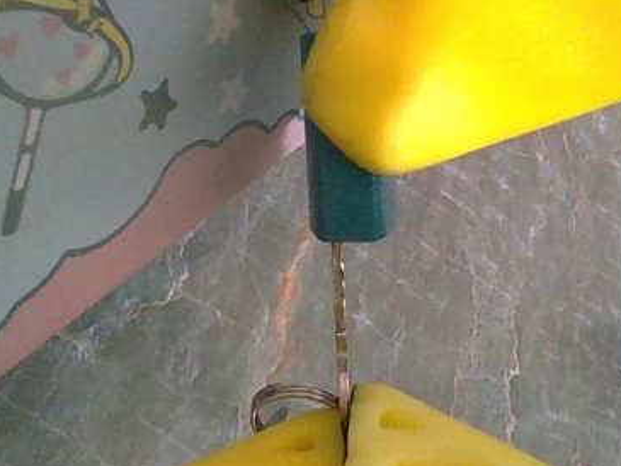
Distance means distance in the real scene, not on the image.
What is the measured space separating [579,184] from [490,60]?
25.3cm

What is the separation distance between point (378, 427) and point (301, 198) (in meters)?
0.129

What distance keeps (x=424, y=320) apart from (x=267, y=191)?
0.063 m

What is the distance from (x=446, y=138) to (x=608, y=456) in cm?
20.2

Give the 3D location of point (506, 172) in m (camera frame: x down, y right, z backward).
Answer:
(-0.024, 0.079, -0.266)

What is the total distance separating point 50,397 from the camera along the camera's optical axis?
142 millimetres

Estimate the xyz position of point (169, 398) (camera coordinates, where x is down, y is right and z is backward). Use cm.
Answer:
(3.7, -3.2, -15.5)

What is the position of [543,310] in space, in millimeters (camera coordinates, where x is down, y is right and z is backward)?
(28, 85, -242)

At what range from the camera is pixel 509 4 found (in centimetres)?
5.9

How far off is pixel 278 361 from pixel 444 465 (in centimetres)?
10.7

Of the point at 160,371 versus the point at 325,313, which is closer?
the point at 160,371

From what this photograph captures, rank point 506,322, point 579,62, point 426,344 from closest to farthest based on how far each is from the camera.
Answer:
point 579,62
point 426,344
point 506,322

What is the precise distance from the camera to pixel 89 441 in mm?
143

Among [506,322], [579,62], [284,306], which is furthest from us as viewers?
[506,322]

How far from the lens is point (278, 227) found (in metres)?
0.192

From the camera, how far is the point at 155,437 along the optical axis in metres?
0.150

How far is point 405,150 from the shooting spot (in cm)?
7.0

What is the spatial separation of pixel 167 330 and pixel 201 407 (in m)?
0.019

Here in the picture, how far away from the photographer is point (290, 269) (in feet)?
0.618

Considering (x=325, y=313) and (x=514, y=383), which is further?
(x=514, y=383)

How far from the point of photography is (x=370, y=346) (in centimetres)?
19.2

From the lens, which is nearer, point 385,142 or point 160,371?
point 385,142

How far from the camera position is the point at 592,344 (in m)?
0.250
